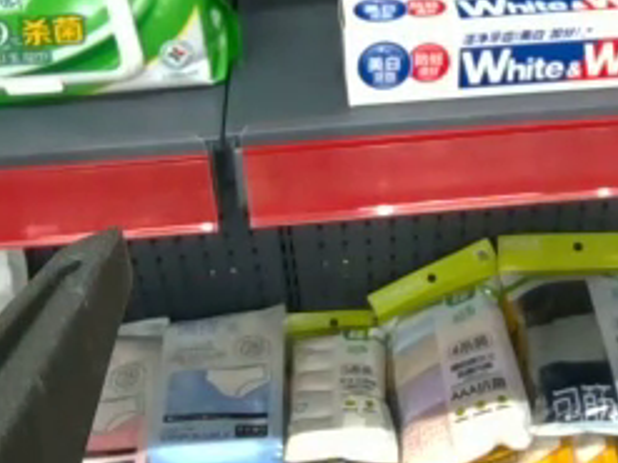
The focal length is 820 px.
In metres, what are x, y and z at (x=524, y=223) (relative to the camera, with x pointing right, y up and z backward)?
(0.216, 0.007, -0.827)

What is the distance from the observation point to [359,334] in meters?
0.816

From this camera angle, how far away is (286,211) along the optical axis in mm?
413

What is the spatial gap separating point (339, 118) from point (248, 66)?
8.2 cm

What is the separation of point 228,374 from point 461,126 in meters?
0.440

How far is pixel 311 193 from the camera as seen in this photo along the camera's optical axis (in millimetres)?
412

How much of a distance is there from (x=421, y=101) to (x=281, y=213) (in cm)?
9.1

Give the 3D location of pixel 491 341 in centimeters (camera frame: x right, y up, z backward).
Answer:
(16.5, -10.0, -73.8)

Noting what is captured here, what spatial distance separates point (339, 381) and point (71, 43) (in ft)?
1.442

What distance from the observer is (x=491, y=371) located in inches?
27.98

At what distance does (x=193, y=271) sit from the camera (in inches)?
32.81

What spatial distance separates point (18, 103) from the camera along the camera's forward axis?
1.498ft

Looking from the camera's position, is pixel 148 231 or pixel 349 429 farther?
pixel 349 429

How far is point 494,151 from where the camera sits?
1.337ft

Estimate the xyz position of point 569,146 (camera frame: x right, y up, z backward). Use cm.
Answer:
(12.9, 4.2, -40.7)

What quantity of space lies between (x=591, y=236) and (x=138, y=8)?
21.45 inches

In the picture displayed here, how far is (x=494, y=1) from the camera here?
409 millimetres

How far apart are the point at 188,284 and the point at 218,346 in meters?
0.076

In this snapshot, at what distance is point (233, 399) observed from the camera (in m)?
0.760
